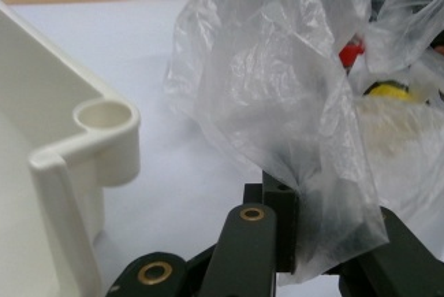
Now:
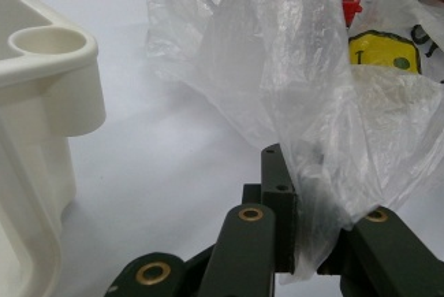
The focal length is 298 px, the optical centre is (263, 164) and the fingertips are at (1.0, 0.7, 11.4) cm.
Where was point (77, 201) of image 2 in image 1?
[105, 231]
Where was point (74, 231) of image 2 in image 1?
[102, 258]
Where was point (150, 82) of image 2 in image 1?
[166, 113]
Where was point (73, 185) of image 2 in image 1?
[103, 218]
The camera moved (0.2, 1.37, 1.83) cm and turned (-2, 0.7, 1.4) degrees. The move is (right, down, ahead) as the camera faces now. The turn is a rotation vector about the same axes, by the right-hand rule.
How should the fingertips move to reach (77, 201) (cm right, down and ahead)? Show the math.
Same point in image 1: (105, 231)
Lens distortion: small
Without the rotation = (105, 231) rotated by (2, -0.7, -1.4) degrees = (103, 224)
Shift in x = 103 − 77 = 26 px
Pixels from centre = 103 − 263 = -160 px
Depth = (focal length × move right − pixels from centre × move ahead) / shift = (298 × 0.2 − (-160) × 1.83) / 26 = (59.6 − (-292.8)) / 26 = 352.4 / 26 = 13.6 cm
Right of the camera = (x − centre x) × depth / focal length = (77 − 263) × 13.6 / 298 = -8.5 cm
Down from the camera = (y − centre y) × depth / focal length = (201 − 164) × 13.6 / 298 = 1.7 cm
From the fingertips = (right, down, depth) − fingertips = (-8.5, 1.7, 13.6) − (1.0, 0.7, 11.4) = (-9.5, 1.0, 2.2) cm
If I closed now, would that point be between the fingertips? no
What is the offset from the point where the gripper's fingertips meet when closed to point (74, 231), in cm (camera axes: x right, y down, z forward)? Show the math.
Same point in image 1: (102, 258)
Lens distortion: small
Without the rotation = (102, 258) rotated by (2, -0.7, -1.4) degrees = (101, 251)
Shift in x = 101 − 74 = 27 px
Pixels from centre = 101 − 263 = -162 px
Depth = (focal length × move right − pixels from centre × move ahead) / shift = (298 × 0.2 − (-162) × 1.83) / 27 = (59.6 − (-296.46)) / 27 = 356.06 / 27 = 13.2 cm
Right of the camera = (x − centre x) × depth / focal length = (74 − 263) × 13.2 / 298 = -8.4 cm
Down from the camera = (y − centre y) × depth / focal length = (231 − 164) × 13.2 / 298 = 3.0 cm
From the fingertips = (right, down, depth) − fingertips = (-8.4, 3.0, 13.2) − (1.0, 0.7, 11.4) = (-9.4, 2.3, 1.8) cm
If I closed now, would that point be between the fingertips? no
